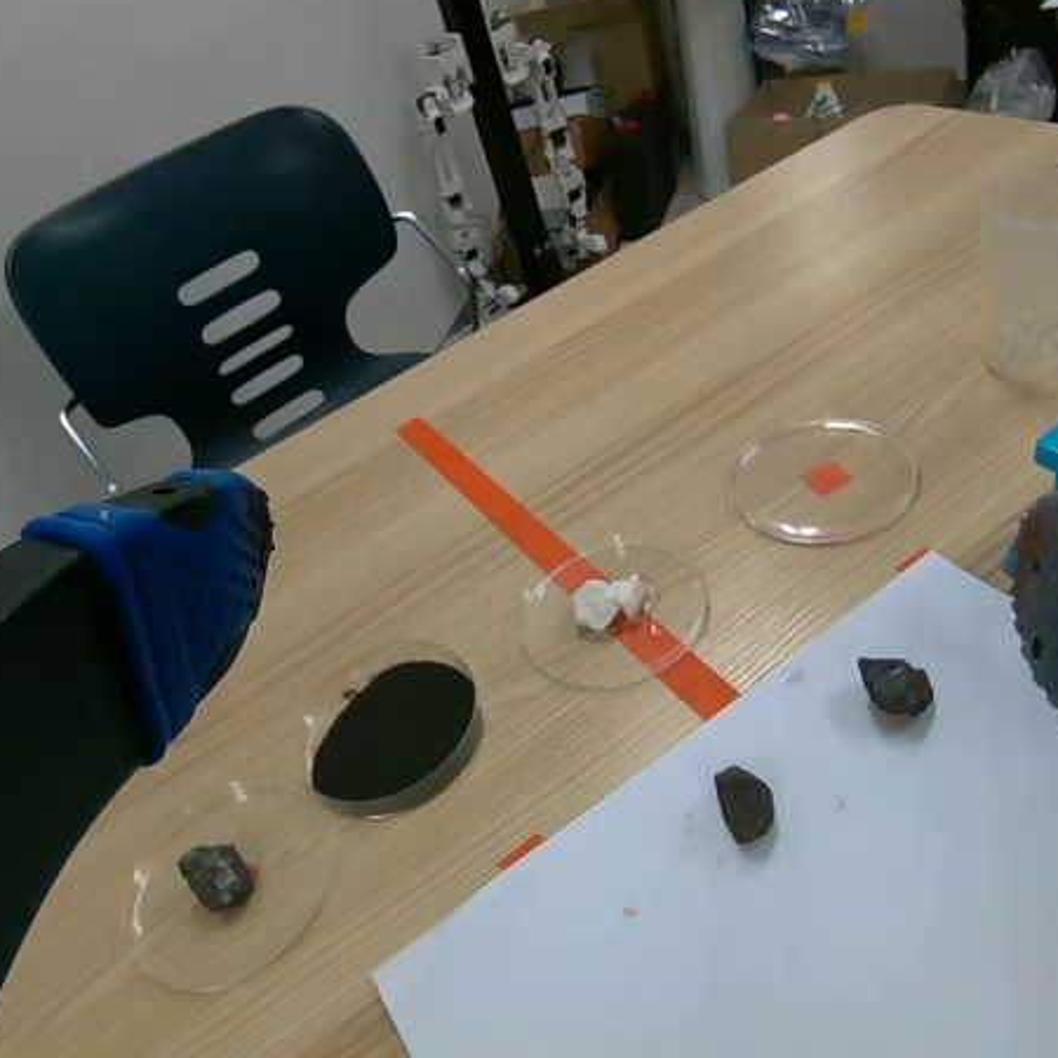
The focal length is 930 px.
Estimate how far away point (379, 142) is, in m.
1.732
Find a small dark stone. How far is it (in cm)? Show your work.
Location: (746, 800)
Opposite edges: (735, 768), (758, 837)
Size in pixels = √((758 − 735)² + (837 − 768)²) = 73 px
Real size ≈ 2.6 cm
Depth = focal length × real size ÷ size in pixels = 930 × 2.6 ÷ 73 = 33.1 cm
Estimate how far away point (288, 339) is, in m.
1.253
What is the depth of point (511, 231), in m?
2.092
